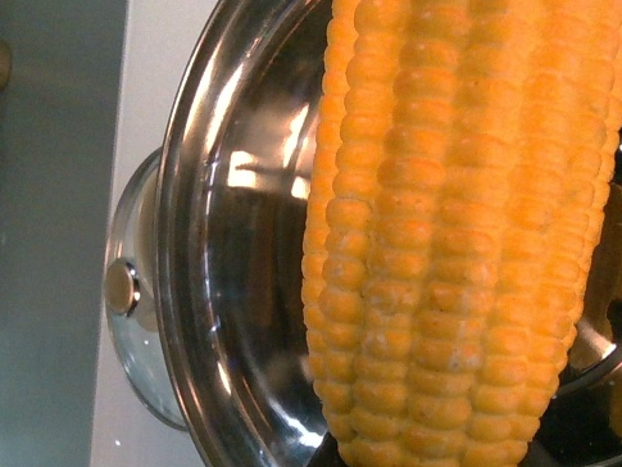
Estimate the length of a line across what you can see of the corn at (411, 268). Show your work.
Real span ≈ 3.9 cm
Edges: (303, 256), (583, 289)
Span in pixels = √((583 - 303)² + (289 - 256)²) = 282 px
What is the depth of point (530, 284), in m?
0.07
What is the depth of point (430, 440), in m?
0.07
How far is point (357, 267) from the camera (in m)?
0.07
